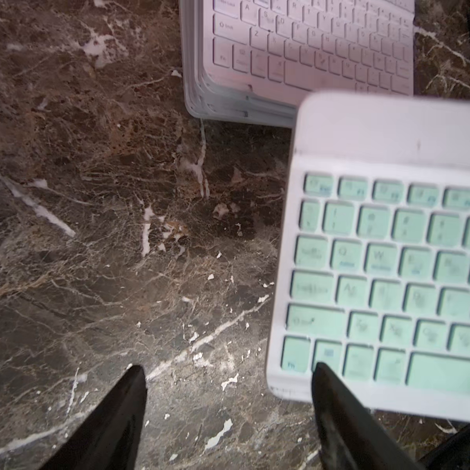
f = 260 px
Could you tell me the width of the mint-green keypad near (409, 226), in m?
0.015 m.

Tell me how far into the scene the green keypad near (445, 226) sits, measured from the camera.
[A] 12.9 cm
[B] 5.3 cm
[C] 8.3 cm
A

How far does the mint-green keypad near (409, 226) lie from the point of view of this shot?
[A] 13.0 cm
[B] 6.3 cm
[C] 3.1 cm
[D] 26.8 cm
A

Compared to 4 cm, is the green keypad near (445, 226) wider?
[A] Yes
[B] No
B

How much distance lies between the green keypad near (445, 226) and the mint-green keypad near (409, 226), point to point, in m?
0.017 m.

